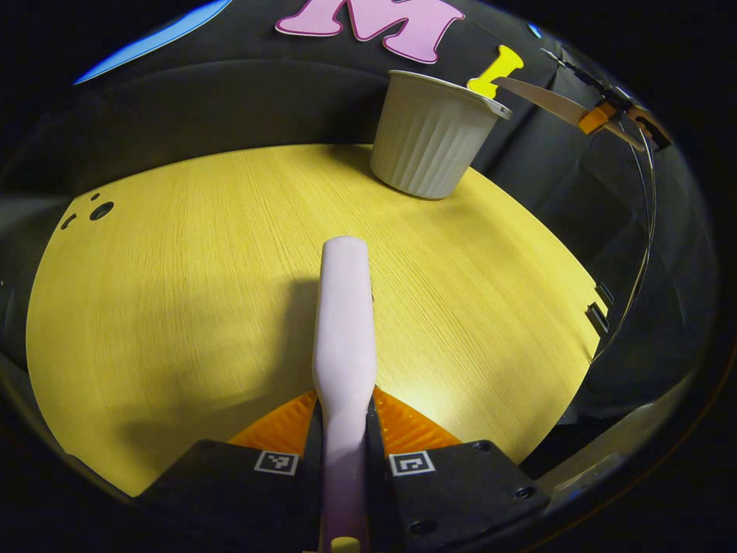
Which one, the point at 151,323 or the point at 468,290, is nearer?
the point at 151,323

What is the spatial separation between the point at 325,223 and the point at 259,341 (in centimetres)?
17.2

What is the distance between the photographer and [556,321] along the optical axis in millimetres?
290

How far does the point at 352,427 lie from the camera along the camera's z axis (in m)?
0.09

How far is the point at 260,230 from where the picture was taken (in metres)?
0.26

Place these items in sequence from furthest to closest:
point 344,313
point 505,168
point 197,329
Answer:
point 505,168
point 197,329
point 344,313

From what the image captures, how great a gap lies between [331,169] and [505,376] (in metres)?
0.41

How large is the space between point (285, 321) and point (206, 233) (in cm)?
15.6

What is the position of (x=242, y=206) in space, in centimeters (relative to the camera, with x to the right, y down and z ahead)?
(-15.9, -10.4, 27.4)

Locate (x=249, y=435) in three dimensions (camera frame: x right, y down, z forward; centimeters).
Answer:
(-4.9, 7.8, 7.5)

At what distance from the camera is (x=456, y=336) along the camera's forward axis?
235 millimetres

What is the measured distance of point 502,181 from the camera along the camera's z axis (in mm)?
780

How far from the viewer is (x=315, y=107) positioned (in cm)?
29.9

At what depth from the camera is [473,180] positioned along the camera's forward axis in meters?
0.51

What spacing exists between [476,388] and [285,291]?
21.5 cm

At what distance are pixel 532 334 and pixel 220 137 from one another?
0.54m

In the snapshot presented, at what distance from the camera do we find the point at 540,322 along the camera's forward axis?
27.6 cm

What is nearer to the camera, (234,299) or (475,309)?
(234,299)

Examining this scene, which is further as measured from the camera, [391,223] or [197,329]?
[391,223]

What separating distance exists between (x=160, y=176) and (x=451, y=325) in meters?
0.50

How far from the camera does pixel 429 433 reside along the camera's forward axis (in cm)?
8.3

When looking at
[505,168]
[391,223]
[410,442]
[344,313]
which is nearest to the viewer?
[410,442]

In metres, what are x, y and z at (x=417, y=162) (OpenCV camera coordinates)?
(0.073, -0.185, 0.313)
